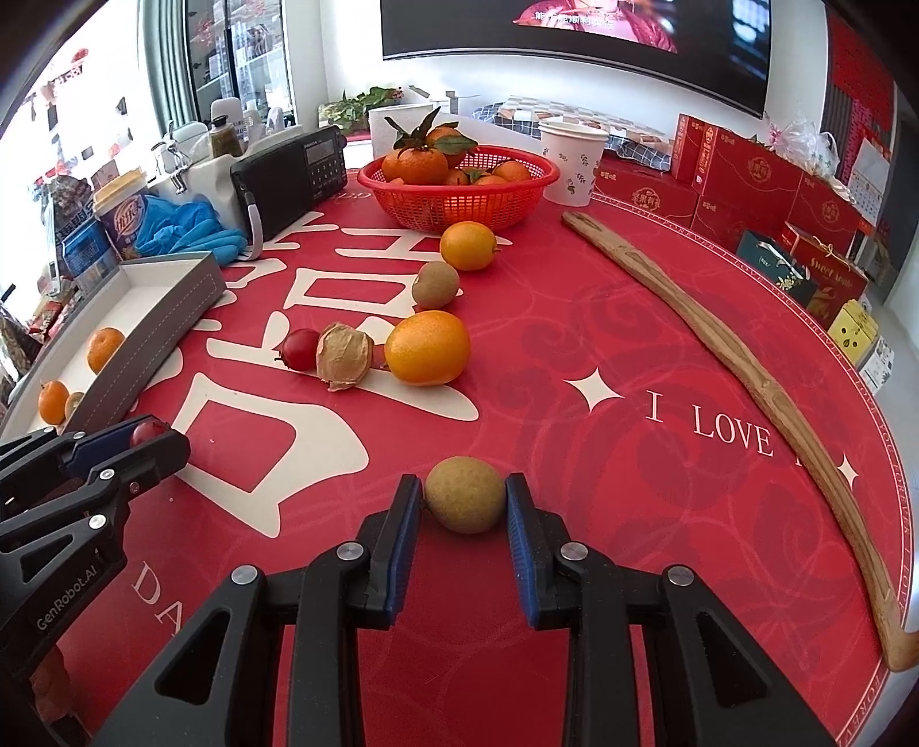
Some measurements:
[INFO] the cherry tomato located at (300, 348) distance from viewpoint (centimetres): 16
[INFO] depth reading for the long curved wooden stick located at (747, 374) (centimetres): 16
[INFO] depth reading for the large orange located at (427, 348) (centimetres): 14
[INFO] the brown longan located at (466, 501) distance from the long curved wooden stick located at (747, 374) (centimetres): 18
